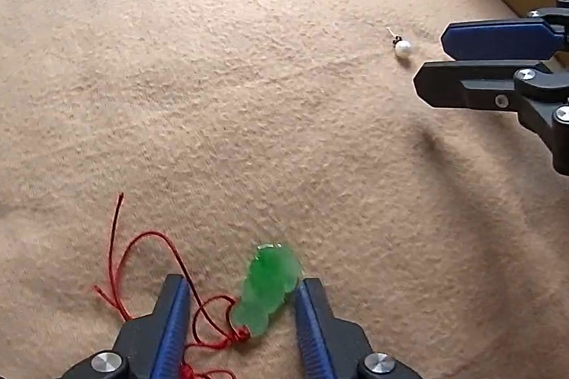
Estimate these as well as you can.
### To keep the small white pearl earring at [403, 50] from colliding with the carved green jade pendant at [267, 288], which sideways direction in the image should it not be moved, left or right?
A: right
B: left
B

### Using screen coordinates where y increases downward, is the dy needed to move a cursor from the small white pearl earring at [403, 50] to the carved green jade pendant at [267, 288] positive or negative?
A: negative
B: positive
B

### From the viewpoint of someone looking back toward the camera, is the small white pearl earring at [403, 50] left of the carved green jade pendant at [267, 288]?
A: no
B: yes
B

